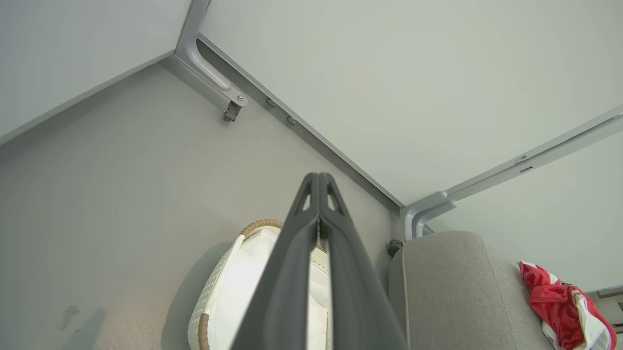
distance from camera to the point at 424,276	64.1 cm
3D dist the point at 112,46 to the point at 424,276	86.7 cm
d(the point at 125,239, the point at 476,154)	97.9 cm
